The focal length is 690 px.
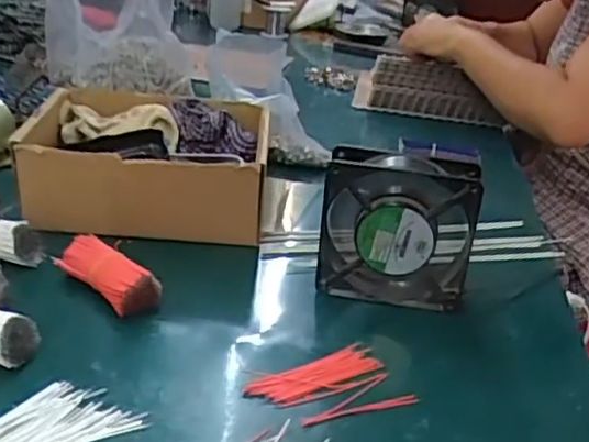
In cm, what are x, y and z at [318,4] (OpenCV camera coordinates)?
(6.0, -54.5, 174.0)

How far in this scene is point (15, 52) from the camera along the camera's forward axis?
106.4 centimetres

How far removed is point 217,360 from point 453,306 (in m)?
0.201

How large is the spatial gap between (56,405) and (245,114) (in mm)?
374

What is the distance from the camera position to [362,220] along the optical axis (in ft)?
1.768

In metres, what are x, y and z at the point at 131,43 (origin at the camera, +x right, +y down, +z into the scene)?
(-0.172, -0.187, 0.732)

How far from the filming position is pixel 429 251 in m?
0.535

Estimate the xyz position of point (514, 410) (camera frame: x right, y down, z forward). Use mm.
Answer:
(149, 128, 463)

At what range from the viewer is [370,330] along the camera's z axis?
0.539m

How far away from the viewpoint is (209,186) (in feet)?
1.922

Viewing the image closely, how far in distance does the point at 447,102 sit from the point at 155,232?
25.41 inches

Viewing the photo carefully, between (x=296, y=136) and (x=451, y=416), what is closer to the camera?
(x=451, y=416)

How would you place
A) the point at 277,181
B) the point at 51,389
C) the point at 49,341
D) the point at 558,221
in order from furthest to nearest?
the point at 558,221 > the point at 277,181 > the point at 49,341 > the point at 51,389

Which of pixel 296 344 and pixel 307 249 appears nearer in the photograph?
pixel 296 344

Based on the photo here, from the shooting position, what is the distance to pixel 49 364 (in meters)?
0.457

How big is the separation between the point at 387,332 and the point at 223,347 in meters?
0.132

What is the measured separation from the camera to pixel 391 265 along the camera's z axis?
55.1cm

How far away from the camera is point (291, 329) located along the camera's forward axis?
20.61 inches

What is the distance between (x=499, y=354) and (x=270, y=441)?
0.205 metres

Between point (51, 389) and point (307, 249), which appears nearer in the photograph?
point (51, 389)

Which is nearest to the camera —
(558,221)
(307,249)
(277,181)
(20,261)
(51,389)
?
(51,389)

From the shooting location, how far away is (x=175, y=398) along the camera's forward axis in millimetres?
447

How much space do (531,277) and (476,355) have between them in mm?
153
